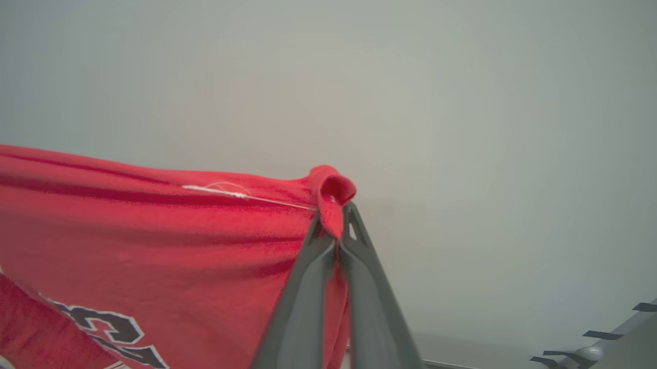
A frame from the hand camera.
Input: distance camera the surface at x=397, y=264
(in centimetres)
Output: Roughly 38.9 centimetres from the viewpoint.
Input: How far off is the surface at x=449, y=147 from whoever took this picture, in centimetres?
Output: 27.0 centimetres, roughly.
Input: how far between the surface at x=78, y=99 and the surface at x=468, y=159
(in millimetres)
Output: Straight line: 466 millimetres.
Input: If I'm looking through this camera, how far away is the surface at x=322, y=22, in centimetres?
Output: Its depth is about 29.9 centimetres.
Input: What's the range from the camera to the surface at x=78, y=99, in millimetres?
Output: The surface at x=78, y=99 sits about 296 millimetres away.
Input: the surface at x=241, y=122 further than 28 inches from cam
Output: No
